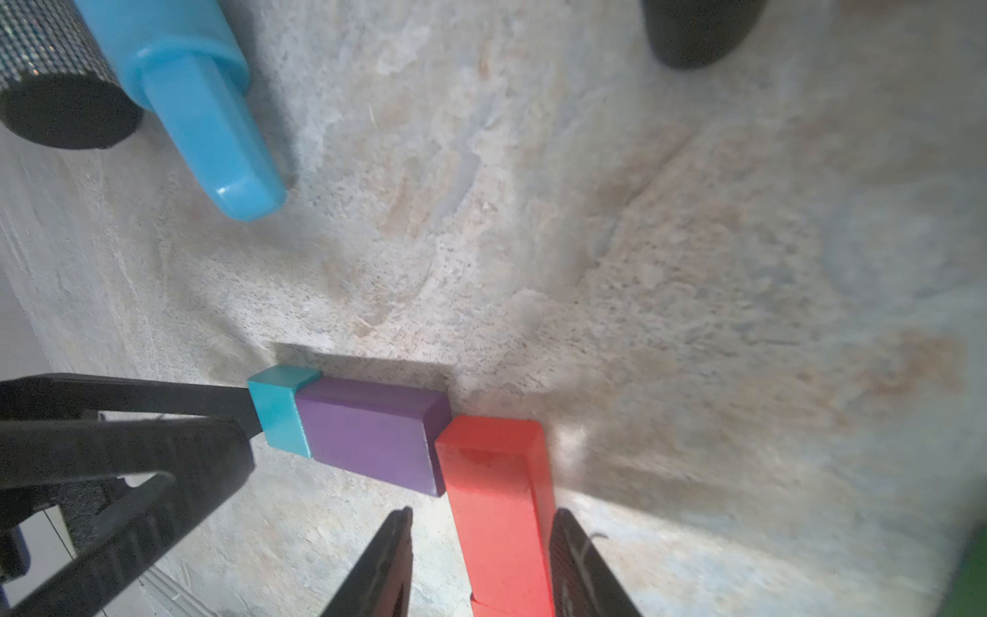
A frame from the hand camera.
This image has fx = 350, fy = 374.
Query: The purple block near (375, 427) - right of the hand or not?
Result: no
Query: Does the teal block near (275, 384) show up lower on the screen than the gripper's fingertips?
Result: no
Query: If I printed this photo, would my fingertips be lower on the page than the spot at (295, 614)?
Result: no
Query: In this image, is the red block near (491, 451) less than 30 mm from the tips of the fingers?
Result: yes
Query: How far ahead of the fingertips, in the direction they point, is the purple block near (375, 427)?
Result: around 1.0 in
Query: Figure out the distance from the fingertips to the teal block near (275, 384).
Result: around 3.7 in
